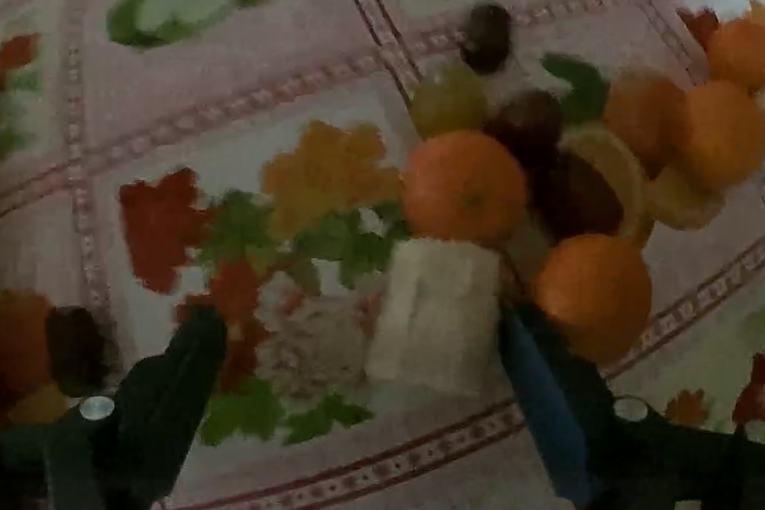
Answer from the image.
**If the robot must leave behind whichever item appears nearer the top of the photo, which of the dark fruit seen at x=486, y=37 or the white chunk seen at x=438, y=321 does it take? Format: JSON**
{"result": "the white chunk"}

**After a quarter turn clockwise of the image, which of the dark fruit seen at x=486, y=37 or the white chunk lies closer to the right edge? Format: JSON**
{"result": "the dark fruit"}

